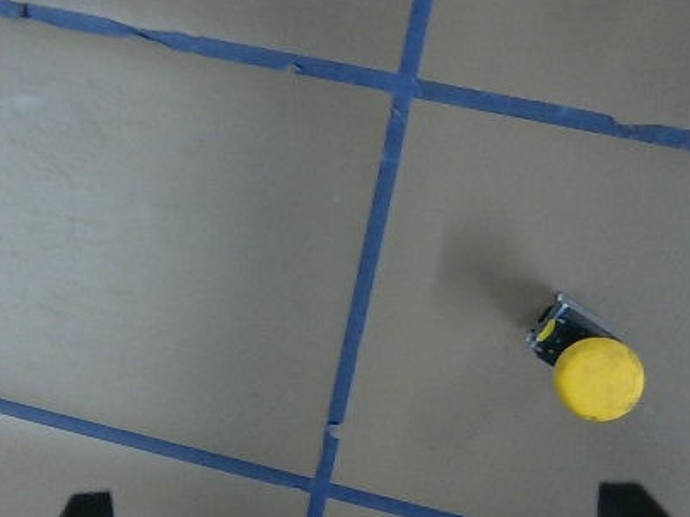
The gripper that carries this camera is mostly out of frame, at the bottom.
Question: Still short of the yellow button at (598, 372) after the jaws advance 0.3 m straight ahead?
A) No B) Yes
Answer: A

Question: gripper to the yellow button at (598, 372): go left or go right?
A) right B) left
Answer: A

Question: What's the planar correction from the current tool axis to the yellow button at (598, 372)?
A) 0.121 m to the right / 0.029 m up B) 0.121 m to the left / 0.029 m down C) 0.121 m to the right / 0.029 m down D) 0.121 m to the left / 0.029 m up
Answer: C

